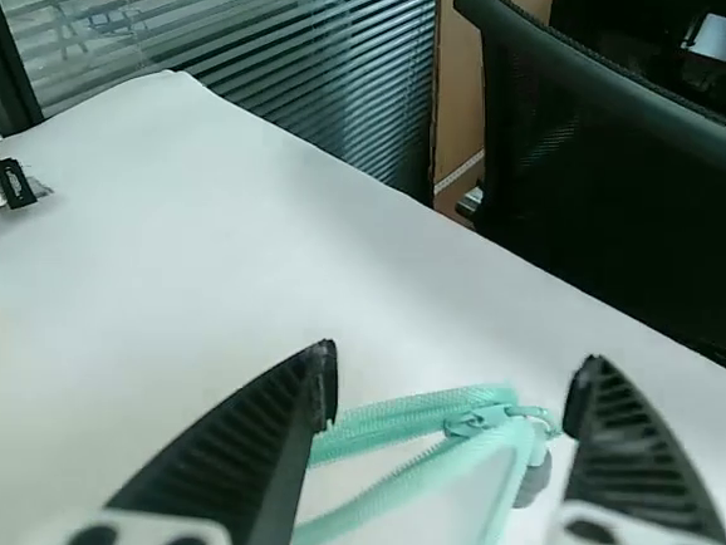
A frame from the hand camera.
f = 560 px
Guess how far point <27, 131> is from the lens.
66.3 centimeters
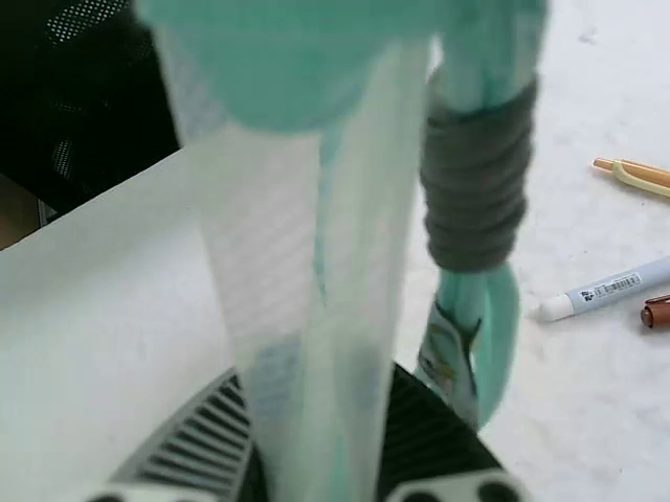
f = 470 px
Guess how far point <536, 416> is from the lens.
22.6 centimeters
